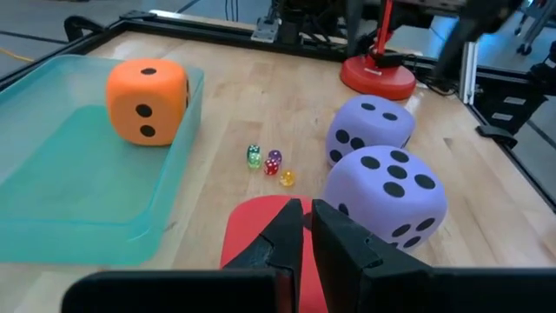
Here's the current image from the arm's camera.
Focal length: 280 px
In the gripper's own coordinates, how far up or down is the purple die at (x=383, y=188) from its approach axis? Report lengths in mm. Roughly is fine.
The up/down move of the end effector in its own frame that lines it up with the purple die at (x=383, y=188) is 43 mm down.
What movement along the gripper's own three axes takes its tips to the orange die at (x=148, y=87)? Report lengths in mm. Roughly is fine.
150 mm to the left, 26 mm up and 207 mm forward in the gripper frame.
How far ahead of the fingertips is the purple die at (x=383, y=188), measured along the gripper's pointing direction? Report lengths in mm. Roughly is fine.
About 106 mm.
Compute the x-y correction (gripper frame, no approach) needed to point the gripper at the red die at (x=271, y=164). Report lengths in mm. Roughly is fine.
The sideways and vertical offset from the gripper's axis to the red die at (x=271, y=164) is 21 mm to the left and 64 mm down.
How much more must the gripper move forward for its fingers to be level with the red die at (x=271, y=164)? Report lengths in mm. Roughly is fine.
Roughly 213 mm ahead of the tips.
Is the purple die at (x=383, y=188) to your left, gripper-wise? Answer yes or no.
no
